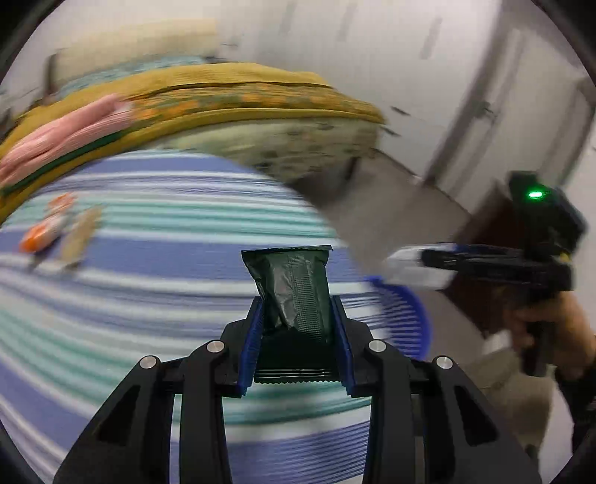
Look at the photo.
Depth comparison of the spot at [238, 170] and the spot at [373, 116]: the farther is the spot at [373, 116].
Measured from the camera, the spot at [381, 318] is 0.236 metres away.
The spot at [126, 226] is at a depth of 0.225 metres.
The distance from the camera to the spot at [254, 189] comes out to 0.331 metres.
